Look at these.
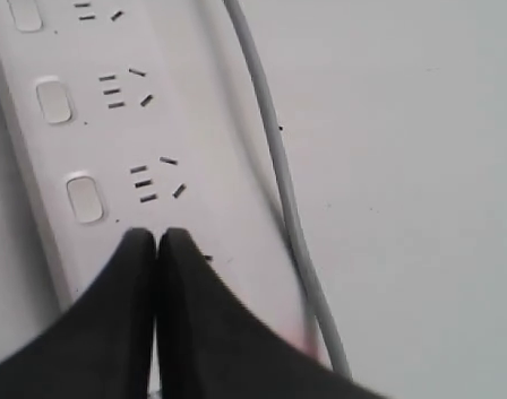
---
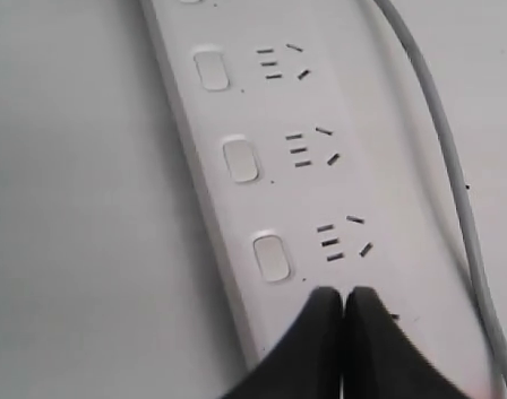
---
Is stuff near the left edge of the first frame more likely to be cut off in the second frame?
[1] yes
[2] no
[2]

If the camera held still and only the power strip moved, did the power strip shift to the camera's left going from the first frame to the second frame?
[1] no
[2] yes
[1]

